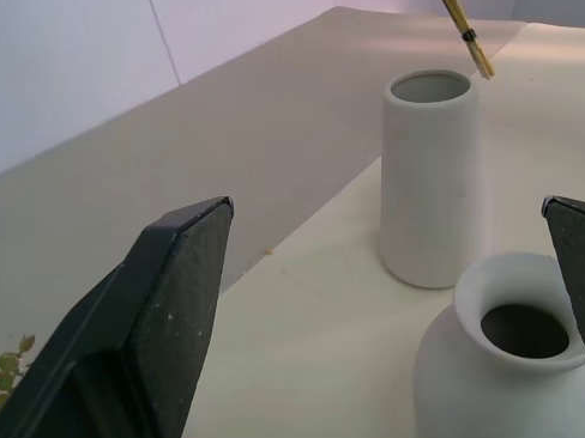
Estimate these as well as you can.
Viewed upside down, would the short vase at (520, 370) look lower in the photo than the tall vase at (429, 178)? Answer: No.
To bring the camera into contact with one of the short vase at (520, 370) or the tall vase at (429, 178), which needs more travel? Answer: The tall vase.
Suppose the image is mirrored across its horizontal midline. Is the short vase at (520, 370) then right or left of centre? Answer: Right.
